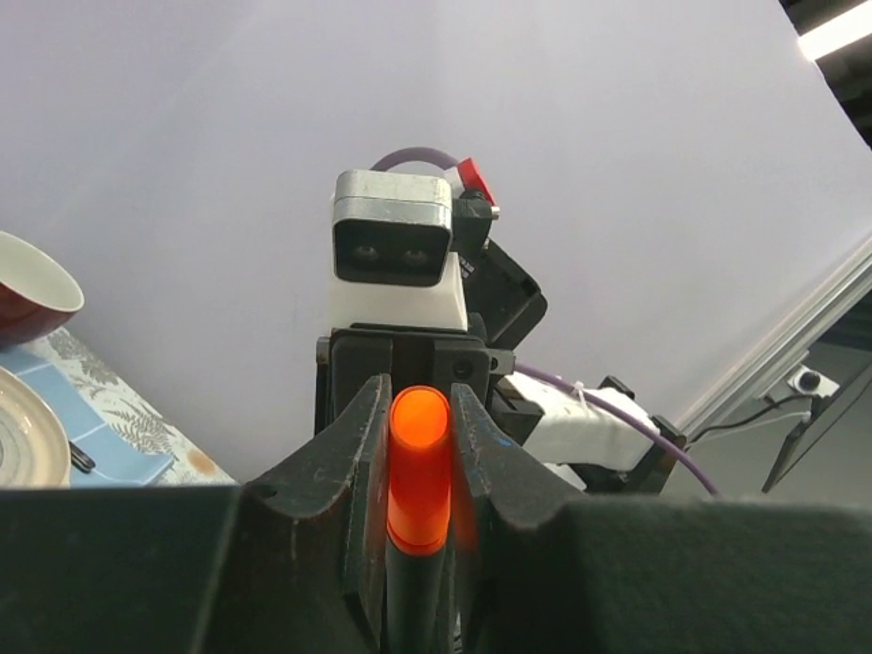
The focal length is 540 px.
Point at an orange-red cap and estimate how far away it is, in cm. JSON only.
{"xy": [418, 450], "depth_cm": 11.9}
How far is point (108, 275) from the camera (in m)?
0.69
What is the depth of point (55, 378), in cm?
52.2
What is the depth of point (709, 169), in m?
0.72
